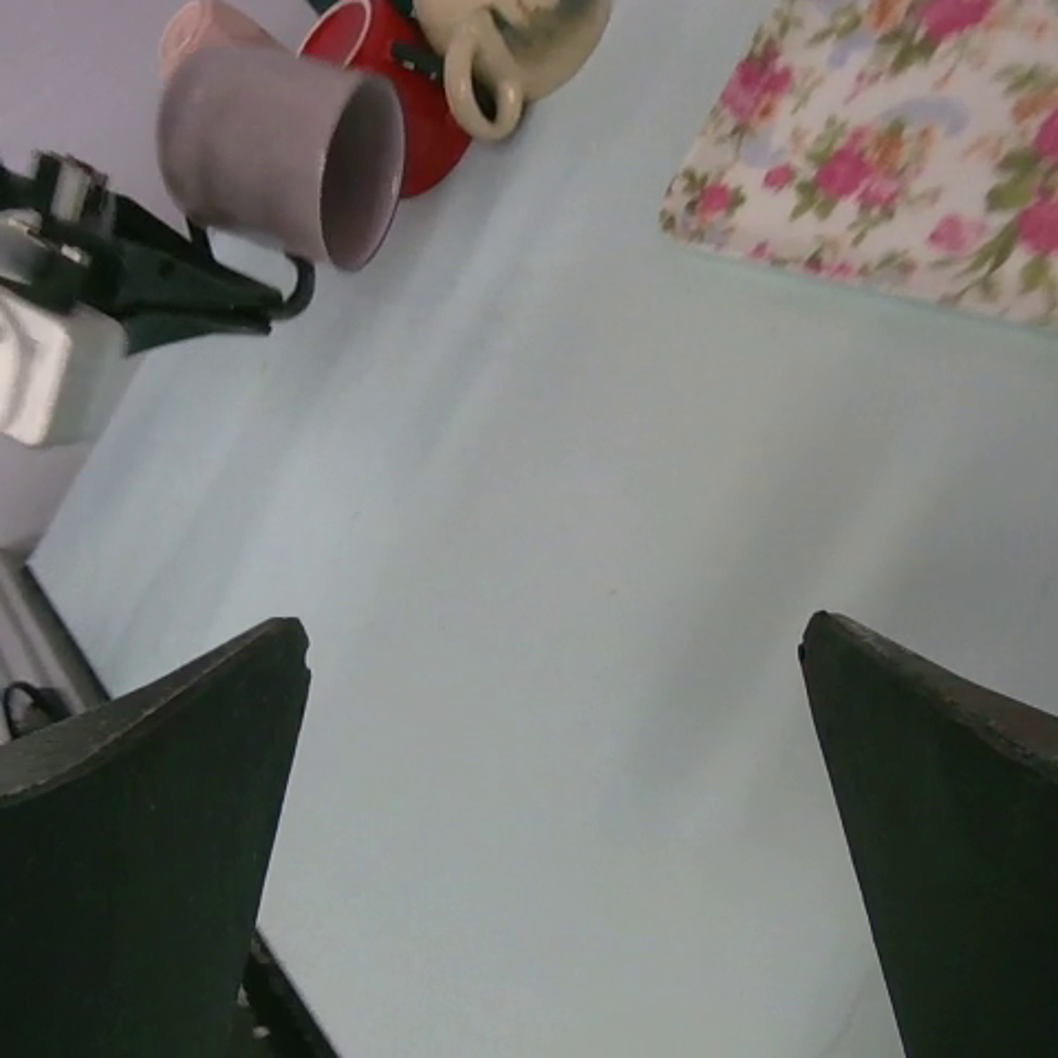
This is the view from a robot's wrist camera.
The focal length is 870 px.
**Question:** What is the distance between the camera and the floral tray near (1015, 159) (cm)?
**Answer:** 32.4 cm

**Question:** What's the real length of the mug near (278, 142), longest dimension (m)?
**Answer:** 0.109 m

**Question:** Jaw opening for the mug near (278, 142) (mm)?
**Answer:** 77 mm

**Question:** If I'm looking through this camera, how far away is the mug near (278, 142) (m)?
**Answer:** 0.360 m

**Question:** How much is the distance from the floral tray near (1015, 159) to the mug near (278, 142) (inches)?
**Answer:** 11.6 in

